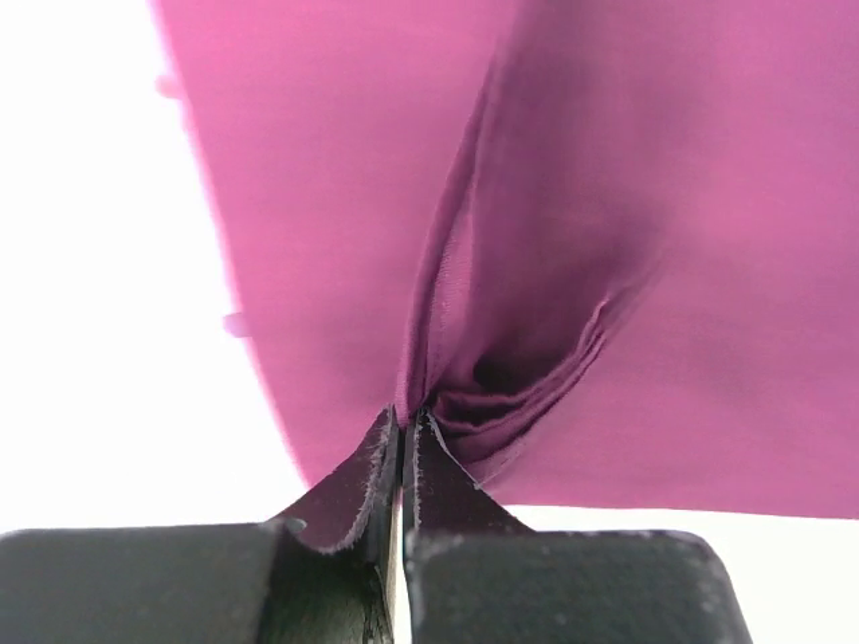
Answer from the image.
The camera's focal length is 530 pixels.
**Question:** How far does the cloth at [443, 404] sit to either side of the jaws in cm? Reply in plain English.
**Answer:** Looks like 1.0 centimetres to the right.

